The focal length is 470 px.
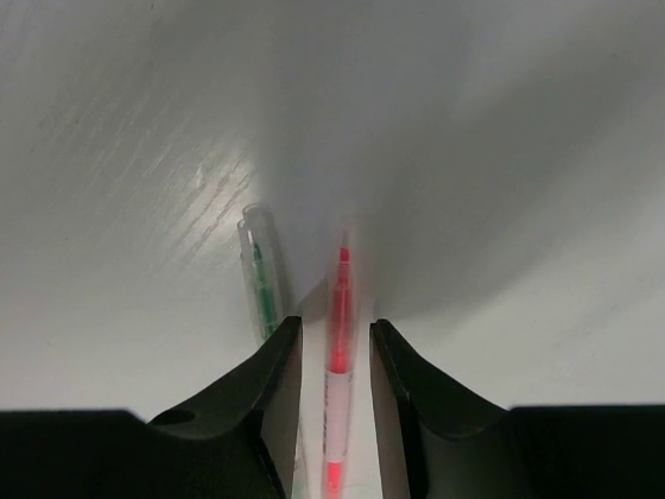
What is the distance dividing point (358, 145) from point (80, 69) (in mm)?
69

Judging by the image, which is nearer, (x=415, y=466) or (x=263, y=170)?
(x=415, y=466)

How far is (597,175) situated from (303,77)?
0.085m

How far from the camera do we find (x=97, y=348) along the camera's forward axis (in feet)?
0.512

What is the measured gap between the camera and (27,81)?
0.370ft

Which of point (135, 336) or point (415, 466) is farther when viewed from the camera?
point (135, 336)

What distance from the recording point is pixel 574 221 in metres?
0.135

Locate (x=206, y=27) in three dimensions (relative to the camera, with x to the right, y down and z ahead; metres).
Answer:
(-0.029, -0.051, 0.108)

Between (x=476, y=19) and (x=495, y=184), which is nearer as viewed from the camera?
(x=476, y=19)

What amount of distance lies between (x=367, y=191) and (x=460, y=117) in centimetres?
3.1

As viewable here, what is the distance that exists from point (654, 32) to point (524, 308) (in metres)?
0.084

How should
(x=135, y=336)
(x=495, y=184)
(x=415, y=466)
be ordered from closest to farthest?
(x=415, y=466) → (x=495, y=184) → (x=135, y=336)

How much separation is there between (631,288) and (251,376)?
126 millimetres

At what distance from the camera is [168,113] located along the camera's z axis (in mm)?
117

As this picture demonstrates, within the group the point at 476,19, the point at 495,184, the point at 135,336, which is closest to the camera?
the point at 476,19

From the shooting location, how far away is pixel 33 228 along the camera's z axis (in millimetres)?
133

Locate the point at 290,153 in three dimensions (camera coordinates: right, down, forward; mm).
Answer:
(-11, -25, 123)

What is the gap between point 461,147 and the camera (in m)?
0.123

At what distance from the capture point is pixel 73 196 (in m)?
0.128

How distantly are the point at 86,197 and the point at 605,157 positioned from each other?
0.466ft

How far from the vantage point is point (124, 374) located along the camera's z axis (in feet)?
0.532

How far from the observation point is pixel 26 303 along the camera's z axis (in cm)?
14.6

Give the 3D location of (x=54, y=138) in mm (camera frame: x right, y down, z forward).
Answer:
(-71, -28, 120)
